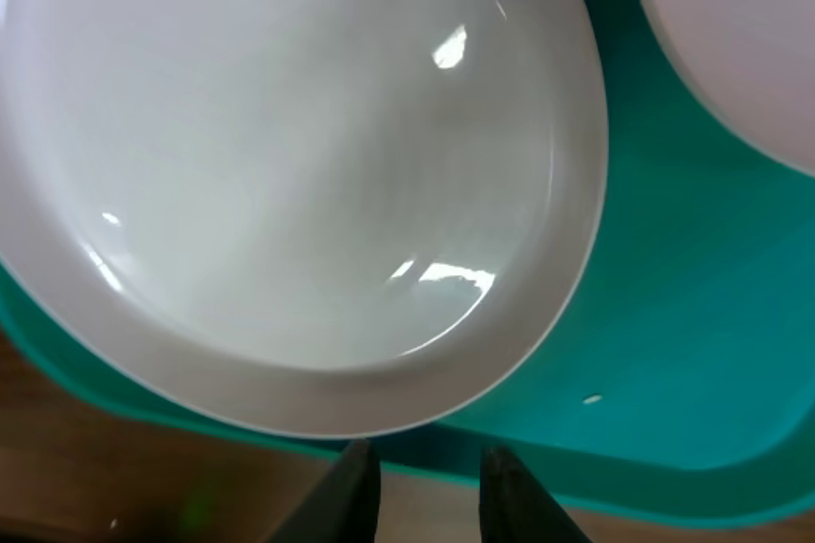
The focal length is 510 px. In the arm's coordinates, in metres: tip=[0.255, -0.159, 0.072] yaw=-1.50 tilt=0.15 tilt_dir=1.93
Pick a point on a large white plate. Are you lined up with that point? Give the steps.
Large white plate: pixel (277, 186)
Spot straight below the gripper: (463, 283)
Offset right in the picture ~ -0.057 m
Offset up in the picture ~ 0.027 m
Picture right, in the arm's axes = (cos(yaw), sin(yaw)) = (cos(-1.50), sin(-1.50)) = (0.071, -0.997)
Picture up, in the arm's axes = (-sin(yaw), cos(yaw)) = (0.997, 0.071)
Move = offset right * picture right + offset up * picture up = -0.057 * (0.071, -0.997) + 0.027 * (0.997, 0.071) = (0.023, 0.059) m
Goal = tip + move = (0.255, -0.159) + (0.023, 0.059) = (0.278, -0.100) m
Length of the move = sqrt(0.023**2 + 0.059**2) = 0.063 m
Lined up (within 0.02 m)? 0.063 >= 0.02, so no
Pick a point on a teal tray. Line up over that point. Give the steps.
Teal tray: pixel (741, 332)
Spot straight below the gripper: (463, 283)
Offset right in the picture ~ 0.087 m
Offset up in the picture ~ -0.013 m
Picture right, in the arm's axes = (cos(yaw), sin(yaw)) = (cos(-1.50), sin(-1.50)) = (0.071, -0.997)
Picture up, in the arm's axes = (-sin(yaw), cos(yaw)) = (0.997, 0.071)
Move = offset right * picture right + offset up * picture up = 0.087 * (0.071, -0.997) + (-0.013) * (0.997, 0.071) = (-0.007, -0.088) m
Goal = tip + move = (0.255, -0.159) + (-0.007, -0.088) = (0.248, -0.247) m
Length of the move = sqrt((-0.007)**2 + (-0.088)**2) = 0.088 m
Lined up before moving (within 0.02 m)? 0.088 >= 0.02, so no
